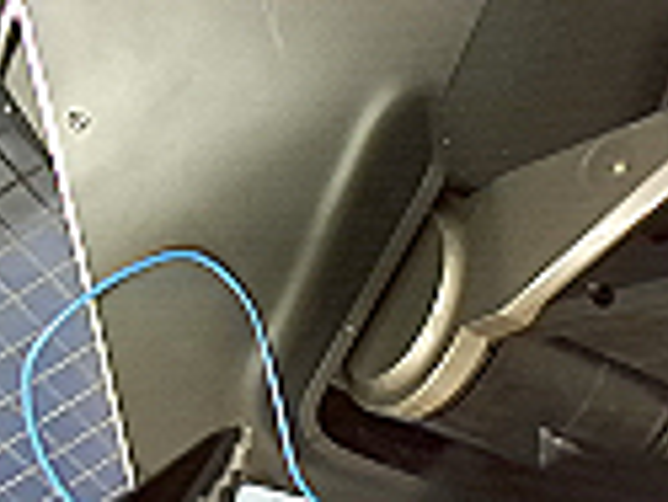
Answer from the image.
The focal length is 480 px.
Find the distance between the point at <510, 125> and the camera. In m, please. Just the number.
0.347
how about the point at <195, 146>, is it farther than 0.4 m from the camera
Write 1 for yes and 0 for no.
0
From where the camera is, is the point at <659, 365> the more distant one compared to the point at <195, 403>? Write 1 for yes and 0 for no.
0
Now find how far the point at <173, 435> is from the point at <195, 403>. In m, please. Just the number.
0.024
Which object, the point at <633, 189> or the point at <173, 435>, has more distance to the camera?
point at <173, 435>
Find the distance between the point at <440, 301> and the point at <633, 189>. In m, please. Just the number.
0.088
How much distance separates the camera from the point at <440, 301>, in m? Just the number.
0.230
